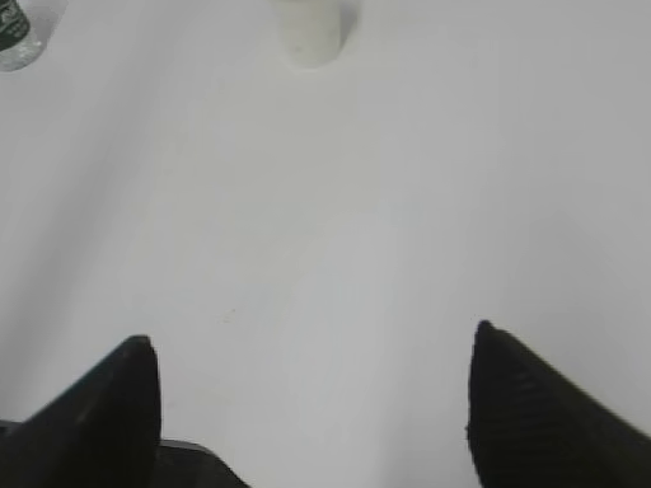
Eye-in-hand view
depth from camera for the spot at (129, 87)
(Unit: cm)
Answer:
61.9 centimeters
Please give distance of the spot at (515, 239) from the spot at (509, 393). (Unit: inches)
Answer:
14.0 inches
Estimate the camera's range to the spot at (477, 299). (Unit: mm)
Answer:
423 millimeters
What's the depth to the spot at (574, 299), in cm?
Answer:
41.2 centimeters
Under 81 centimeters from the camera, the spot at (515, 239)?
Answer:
Yes
